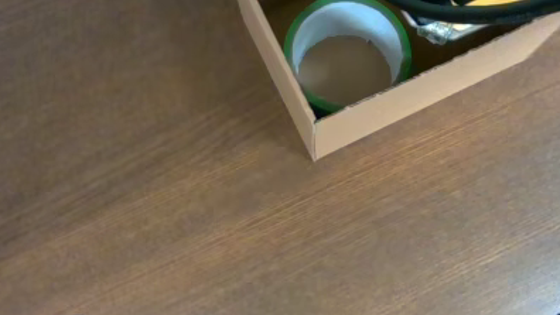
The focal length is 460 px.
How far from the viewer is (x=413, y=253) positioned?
33.9cm

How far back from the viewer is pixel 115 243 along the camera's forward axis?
361mm

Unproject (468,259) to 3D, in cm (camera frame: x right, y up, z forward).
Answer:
(14.4, -7.8, 33.4)

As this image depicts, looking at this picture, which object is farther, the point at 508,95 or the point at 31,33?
the point at 31,33

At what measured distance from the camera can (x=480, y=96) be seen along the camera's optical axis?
0.358 metres

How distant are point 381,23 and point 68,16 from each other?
10.13 inches

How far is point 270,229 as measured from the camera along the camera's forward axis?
0.352 metres

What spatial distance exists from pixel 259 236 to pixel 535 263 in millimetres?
212

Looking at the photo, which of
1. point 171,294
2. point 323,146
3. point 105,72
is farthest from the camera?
point 105,72

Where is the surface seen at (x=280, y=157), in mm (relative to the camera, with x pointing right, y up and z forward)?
(1, 0, 363)

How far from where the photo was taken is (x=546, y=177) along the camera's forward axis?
1.117 feet

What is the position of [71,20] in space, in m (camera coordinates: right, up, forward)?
(-0.171, 0.113, 0.402)

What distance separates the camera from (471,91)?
360 mm

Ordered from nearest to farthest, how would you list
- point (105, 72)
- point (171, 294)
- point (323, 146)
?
point (323, 146) → point (171, 294) → point (105, 72)

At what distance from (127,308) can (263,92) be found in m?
0.195

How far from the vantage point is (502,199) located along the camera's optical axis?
34.0 cm

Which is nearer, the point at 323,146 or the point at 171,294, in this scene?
the point at 323,146

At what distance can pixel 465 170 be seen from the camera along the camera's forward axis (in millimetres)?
347

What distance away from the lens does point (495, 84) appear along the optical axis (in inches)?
14.13

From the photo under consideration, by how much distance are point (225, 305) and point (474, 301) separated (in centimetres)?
18.7

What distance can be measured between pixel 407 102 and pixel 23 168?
0.300 meters

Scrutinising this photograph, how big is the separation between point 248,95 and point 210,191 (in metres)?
0.082

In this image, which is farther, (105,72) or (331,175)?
(105,72)
